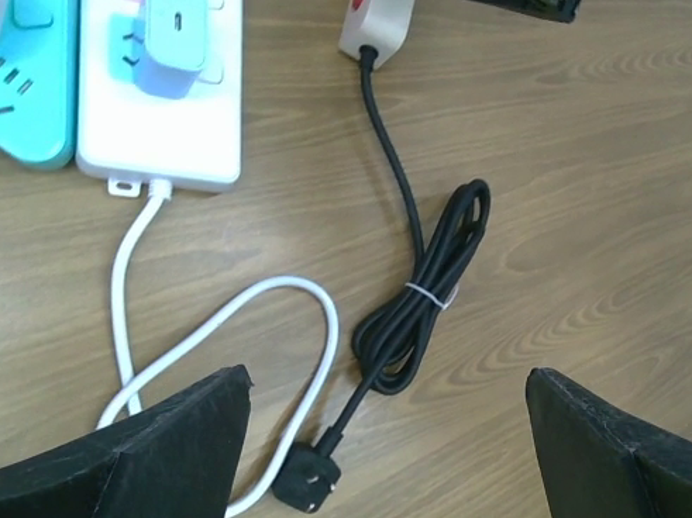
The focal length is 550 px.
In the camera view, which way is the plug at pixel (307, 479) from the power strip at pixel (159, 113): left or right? Right.
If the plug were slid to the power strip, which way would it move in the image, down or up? Up.
